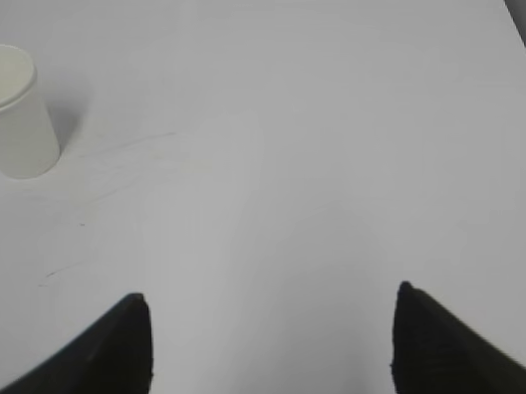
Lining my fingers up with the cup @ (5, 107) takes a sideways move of 0.185 m to the left.
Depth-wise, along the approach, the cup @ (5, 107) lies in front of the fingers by 0.256 m.
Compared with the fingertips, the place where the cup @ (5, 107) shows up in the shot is higher.
